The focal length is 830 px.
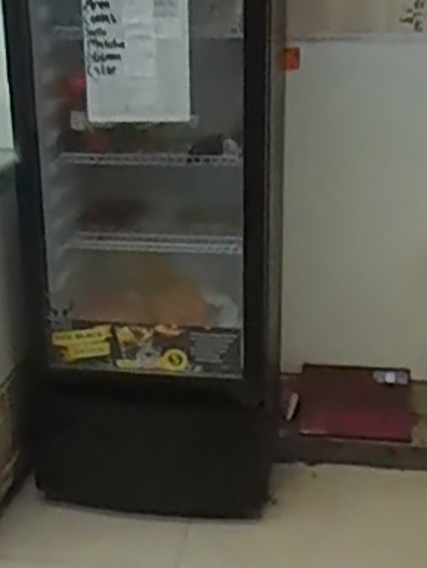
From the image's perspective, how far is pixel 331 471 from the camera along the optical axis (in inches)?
87.95

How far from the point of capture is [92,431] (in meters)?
2.02

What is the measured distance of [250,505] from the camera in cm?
199.4

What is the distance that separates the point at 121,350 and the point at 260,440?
387mm

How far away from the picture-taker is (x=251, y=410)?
75.66 inches

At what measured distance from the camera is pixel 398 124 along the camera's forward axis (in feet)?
7.30

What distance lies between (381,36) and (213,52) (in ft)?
1.93

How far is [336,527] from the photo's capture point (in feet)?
6.50

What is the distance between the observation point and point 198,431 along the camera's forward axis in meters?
1.95

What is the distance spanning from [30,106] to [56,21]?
0.20m

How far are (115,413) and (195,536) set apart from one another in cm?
33.6

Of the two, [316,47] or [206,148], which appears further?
[316,47]

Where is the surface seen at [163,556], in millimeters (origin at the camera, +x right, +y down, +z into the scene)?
(-114, 610, 1888)

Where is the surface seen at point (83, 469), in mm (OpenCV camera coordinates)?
(-319, 454, 2046)

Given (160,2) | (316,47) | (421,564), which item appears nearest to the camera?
(160,2)

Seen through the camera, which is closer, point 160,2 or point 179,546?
point 160,2

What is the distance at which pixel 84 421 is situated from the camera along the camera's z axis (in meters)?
2.01

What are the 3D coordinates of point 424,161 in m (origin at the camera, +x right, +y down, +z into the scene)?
(0.571, -0.333, 2.268)

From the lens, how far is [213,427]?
193.7cm

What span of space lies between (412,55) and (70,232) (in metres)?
0.98

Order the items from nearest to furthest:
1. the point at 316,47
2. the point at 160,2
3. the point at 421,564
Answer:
the point at 160,2 → the point at 421,564 → the point at 316,47

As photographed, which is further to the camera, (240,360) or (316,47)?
(316,47)

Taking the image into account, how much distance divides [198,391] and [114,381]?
0.667 ft
